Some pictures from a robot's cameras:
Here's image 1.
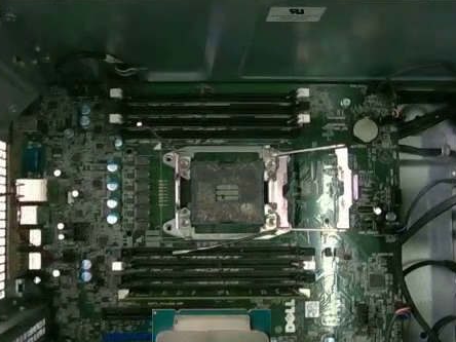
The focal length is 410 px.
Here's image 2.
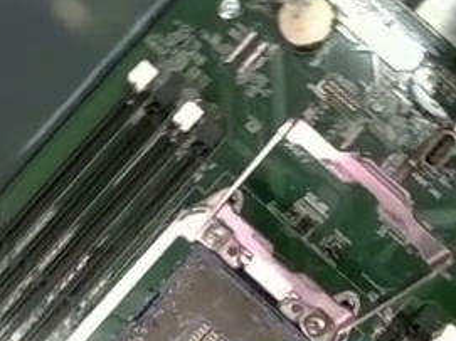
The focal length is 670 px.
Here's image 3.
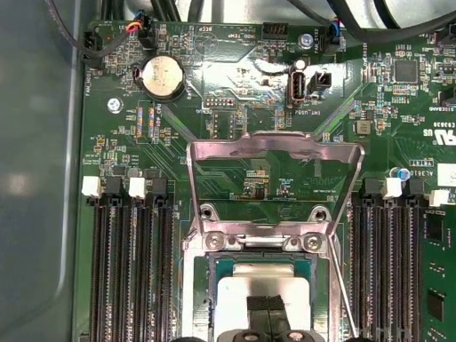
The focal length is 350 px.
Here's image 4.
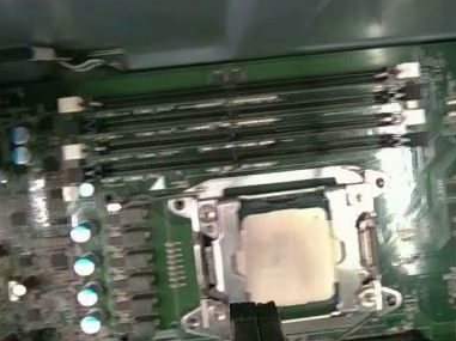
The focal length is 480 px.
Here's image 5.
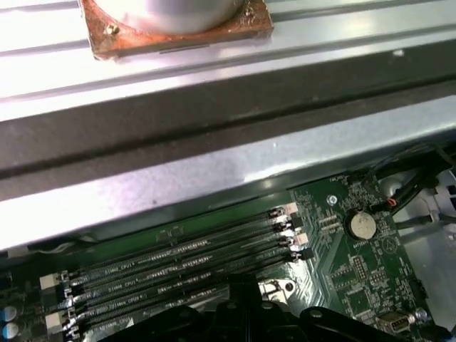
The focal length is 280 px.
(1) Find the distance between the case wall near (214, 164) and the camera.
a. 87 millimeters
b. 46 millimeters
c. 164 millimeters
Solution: b. 46 millimeters
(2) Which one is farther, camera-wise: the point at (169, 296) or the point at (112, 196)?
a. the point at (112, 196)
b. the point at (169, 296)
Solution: b. the point at (169, 296)
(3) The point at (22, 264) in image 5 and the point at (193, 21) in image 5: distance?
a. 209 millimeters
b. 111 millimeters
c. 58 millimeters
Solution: a. 209 millimeters
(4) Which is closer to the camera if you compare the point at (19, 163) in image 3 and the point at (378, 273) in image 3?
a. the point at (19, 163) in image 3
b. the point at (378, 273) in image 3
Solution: a. the point at (19, 163) in image 3
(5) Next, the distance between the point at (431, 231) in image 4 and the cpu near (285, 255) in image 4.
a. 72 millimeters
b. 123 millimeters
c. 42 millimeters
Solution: a. 72 millimeters
